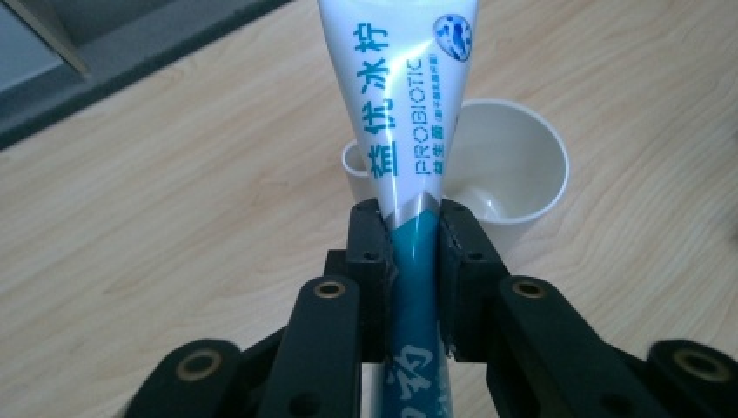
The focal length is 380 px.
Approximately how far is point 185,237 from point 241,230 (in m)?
0.044

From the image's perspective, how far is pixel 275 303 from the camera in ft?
0.873

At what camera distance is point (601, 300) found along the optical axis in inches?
9.99

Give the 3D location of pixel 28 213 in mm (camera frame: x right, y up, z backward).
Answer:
(-281, -3, -309)

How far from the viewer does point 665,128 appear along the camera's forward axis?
0.309m

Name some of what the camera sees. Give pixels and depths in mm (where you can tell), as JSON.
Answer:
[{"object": "tube", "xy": [409, 112], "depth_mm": 89}, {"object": "mug", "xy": [505, 164]}]

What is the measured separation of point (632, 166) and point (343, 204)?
0.230m

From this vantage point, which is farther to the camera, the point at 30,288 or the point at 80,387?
the point at 30,288

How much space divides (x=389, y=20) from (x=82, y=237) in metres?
0.319

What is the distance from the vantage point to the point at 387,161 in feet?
0.293

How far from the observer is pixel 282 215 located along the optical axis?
0.295 meters

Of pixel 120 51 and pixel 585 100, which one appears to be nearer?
pixel 585 100

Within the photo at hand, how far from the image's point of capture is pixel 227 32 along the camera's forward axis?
1.251m

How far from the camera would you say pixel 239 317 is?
26.3 centimetres

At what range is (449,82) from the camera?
9.0 centimetres

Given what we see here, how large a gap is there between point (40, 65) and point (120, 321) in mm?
1265

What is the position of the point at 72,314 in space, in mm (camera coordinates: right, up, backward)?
(-215, -76, -271)

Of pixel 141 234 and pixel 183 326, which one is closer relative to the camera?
pixel 183 326
